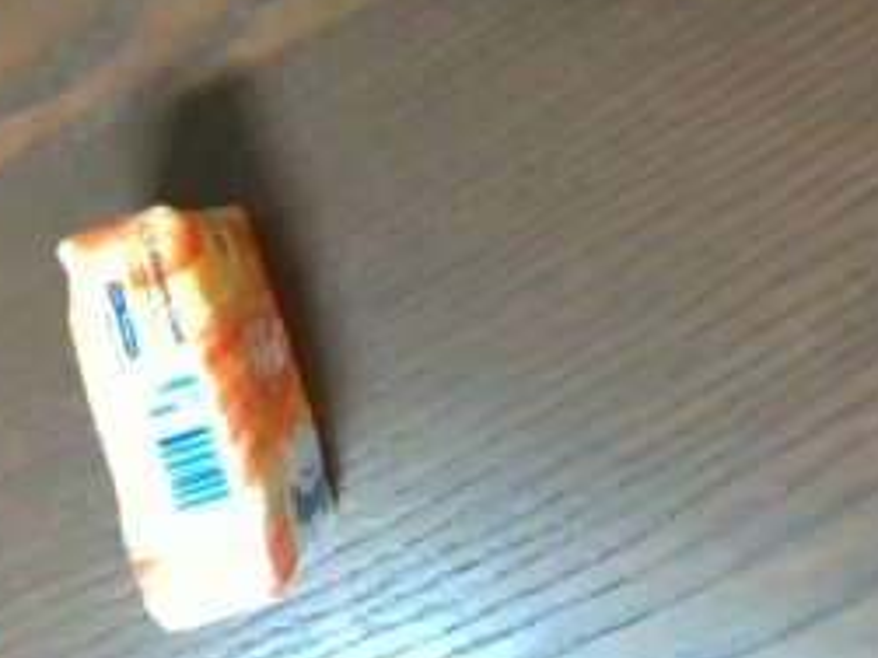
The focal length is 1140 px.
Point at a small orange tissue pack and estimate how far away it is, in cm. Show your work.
Location: (197, 400)
Edges: (148, 210), (252, 606)
Span in pixels = sqrt((252 - 148)^2 + (606 - 210)^2) = 409 px
Actual span ≈ 7.4 cm
Depth = focal length * actual span / span in pixels = 1140 * 7.4 / 409 = 20.6 cm
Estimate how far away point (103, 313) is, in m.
0.207
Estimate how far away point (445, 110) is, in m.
0.254
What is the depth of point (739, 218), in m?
0.248
